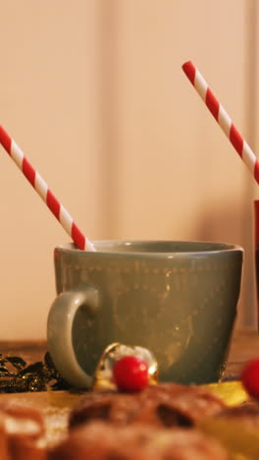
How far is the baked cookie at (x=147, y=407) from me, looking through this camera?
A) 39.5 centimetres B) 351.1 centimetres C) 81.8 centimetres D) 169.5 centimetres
A)
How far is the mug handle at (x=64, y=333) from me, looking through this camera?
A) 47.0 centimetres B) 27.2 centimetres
A)
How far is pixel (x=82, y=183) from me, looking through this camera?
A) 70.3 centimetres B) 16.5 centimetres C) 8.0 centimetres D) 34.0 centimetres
A)
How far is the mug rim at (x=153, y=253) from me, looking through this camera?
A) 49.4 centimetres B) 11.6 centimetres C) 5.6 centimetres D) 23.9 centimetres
A)
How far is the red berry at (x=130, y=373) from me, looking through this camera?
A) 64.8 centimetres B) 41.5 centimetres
B)
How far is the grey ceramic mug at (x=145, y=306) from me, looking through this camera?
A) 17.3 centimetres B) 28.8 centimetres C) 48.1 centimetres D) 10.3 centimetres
C)
